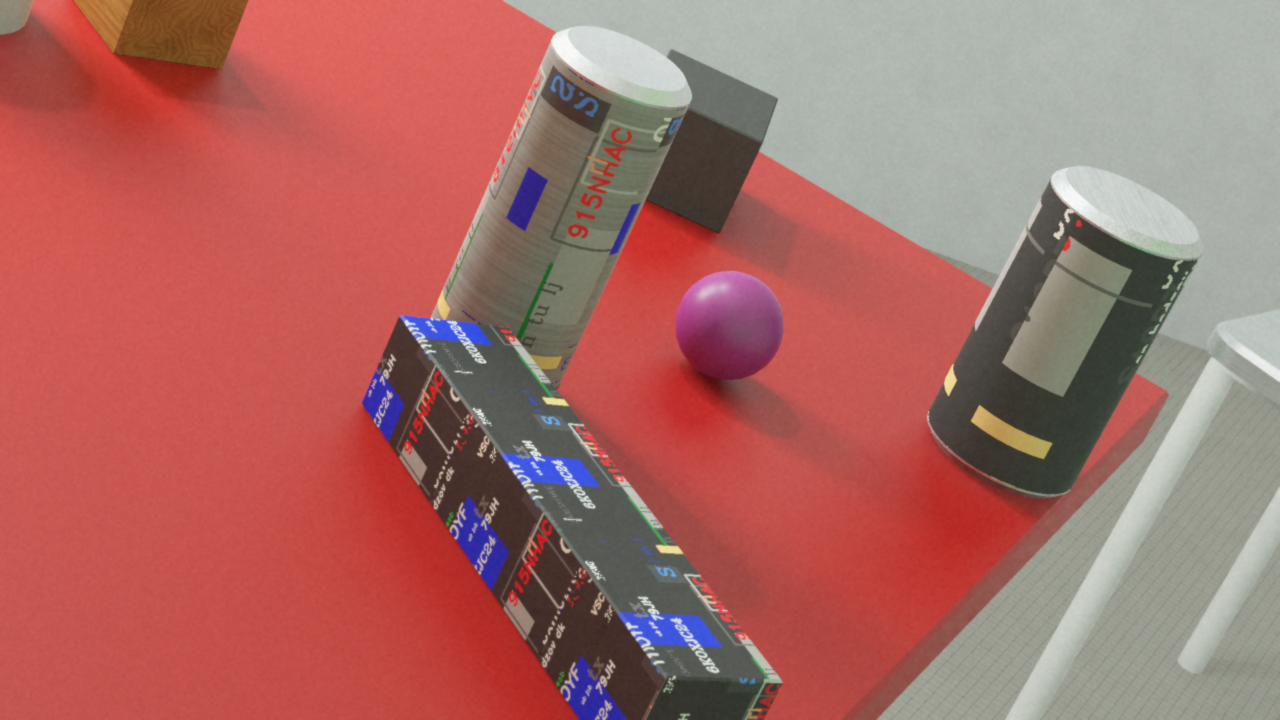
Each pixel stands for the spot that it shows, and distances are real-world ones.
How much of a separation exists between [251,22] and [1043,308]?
376mm

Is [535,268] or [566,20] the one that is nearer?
[535,268]

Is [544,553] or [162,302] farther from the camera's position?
[162,302]

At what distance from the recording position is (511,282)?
103.6 cm

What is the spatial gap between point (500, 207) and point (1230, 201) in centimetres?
292.4

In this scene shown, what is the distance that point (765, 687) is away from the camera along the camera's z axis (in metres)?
0.89

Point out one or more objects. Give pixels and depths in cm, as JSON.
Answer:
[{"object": "box", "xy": [711, 145], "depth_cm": 127.8}, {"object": "ball", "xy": [729, 325], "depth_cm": 113.4}]

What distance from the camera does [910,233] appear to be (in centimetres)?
382.4

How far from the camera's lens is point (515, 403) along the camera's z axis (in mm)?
983

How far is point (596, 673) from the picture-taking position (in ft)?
2.94

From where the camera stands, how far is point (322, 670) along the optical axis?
86.8 cm

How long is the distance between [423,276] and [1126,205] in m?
0.28

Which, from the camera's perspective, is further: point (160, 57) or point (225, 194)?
point (160, 57)

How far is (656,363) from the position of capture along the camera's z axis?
115.0cm

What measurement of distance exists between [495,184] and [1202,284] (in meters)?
2.96

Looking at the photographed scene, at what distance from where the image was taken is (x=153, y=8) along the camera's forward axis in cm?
119.0

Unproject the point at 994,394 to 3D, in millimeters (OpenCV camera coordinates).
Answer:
(141, 14, 1166)

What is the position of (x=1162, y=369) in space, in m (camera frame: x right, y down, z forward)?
(0.676, 0.012, 3.807)
